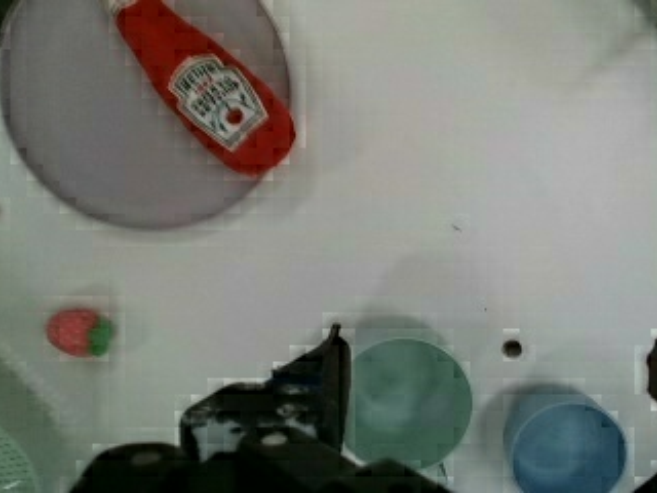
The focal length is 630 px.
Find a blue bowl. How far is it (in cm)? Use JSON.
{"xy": [563, 438], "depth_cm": 54.4}
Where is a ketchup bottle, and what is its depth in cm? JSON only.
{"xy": [222, 101], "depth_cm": 44.8}
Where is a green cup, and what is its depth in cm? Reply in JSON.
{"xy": [409, 409], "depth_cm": 53.3}
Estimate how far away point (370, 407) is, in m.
0.532
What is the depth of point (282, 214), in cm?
51.2
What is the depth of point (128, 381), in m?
0.533
